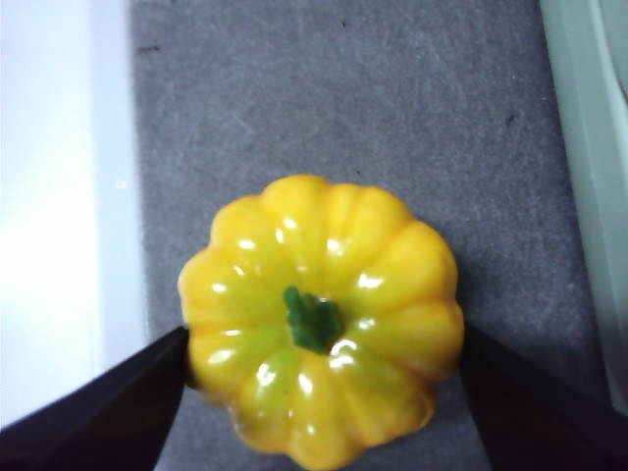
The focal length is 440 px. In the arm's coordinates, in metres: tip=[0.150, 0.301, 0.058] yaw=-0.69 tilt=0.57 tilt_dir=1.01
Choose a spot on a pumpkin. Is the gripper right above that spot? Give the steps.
Pumpkin: at (320, 319)
Spot straight below the gripper: (325, 340)
Offset right in the picture ≈ 0.000 m
Offset up in the picture ≈ 0.005 m
Picture right, in the arm's axes = (cos(yaw), sin(yaw)) = (cos(-0.69), sin(-0.69)) = (0.771, -0.637)
Picture up, in the arm's axes = (-sin(yaw), cos(yaw)) = (0.637, 0.771)
Move = offset right × picture right + offset up × picture up = 0.000 × (0.771, -0.637) + 0.005 × (0.637, 0.771) = (0.003, 0.004) m
Goal = tip + move = (0.150, 0.301) + (0.003, 0.004) = (0.153, 0.305) m
Length of the move = √(0.003² + 0.004²) = 0.005 m
Lined up (within 0.02 m)? 0.005 < 0.02, so yes
